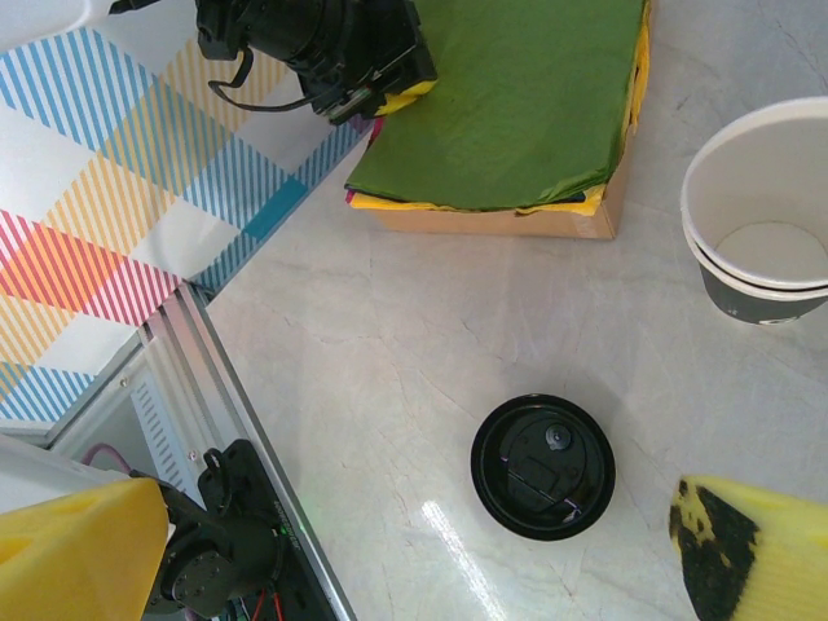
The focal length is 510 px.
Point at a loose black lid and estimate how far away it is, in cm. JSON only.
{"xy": [545, 466], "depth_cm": 33.9}
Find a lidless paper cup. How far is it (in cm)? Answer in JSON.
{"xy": [761, 214], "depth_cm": 30.1}
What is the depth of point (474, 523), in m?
0.367
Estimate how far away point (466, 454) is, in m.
0.383
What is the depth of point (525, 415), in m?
0.344
